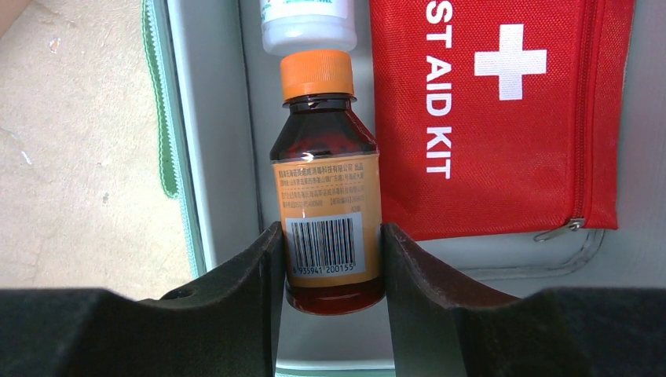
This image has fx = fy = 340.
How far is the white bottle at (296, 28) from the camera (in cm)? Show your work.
Physical span ≈ 4.2 cm
Opposite edges: (261, 28), (354, 28)
Span in pixels = 354 − 261 = 93 px
Depth = focal length × physical span ÷ span in pixels = 340 × 4.2 ÷ 93 = 15.4 cm
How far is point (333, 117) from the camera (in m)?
0.12
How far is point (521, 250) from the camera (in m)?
0.21
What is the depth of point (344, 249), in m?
0.12
